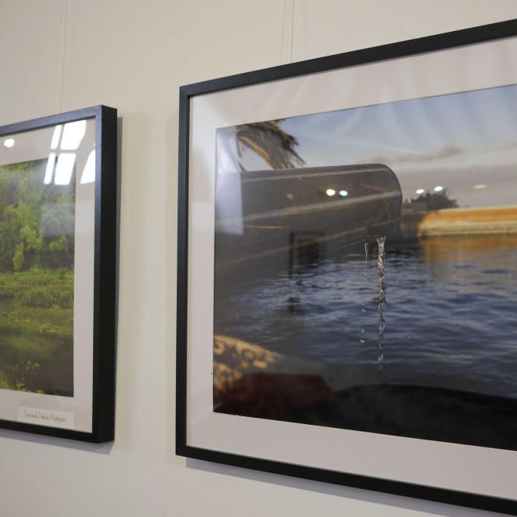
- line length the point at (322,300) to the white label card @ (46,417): 17.4 in
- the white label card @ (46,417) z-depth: 42.0 in
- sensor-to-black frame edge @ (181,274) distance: 37.2 in
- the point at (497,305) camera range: 29.9 in
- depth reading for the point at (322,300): 33.3 in
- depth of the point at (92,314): 40.4 in
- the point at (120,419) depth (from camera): 40.5 in
